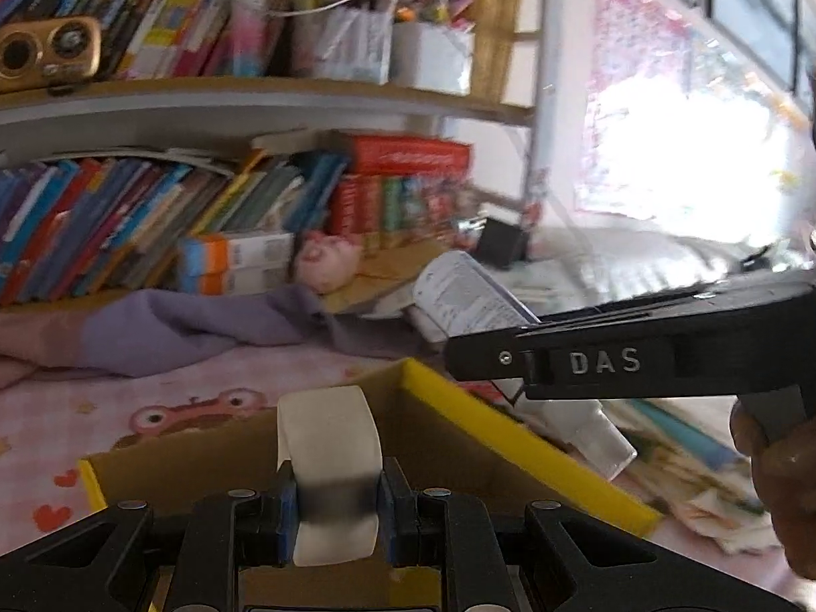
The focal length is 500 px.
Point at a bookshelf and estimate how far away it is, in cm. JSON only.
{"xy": [208, 103], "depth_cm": 59.2}
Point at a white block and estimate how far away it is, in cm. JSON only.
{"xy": [329, 458], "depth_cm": 13.1}
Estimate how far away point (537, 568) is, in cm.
8.1
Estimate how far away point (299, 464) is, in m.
0.130
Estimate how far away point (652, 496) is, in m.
0.403
